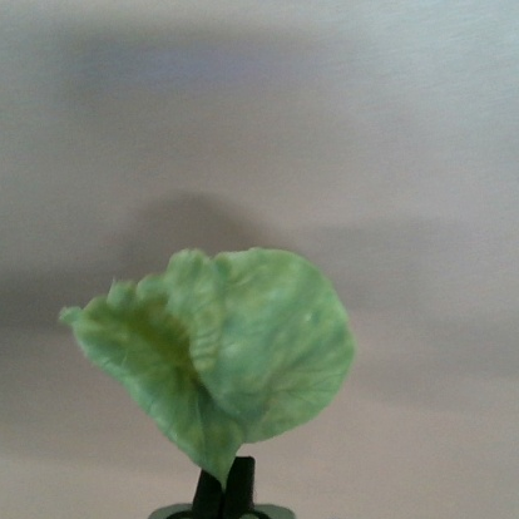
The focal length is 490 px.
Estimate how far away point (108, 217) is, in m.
0.228
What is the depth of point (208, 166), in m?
0.213
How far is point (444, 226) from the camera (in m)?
0.217
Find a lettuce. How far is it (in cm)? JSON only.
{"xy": [228, 345], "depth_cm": 14.8}
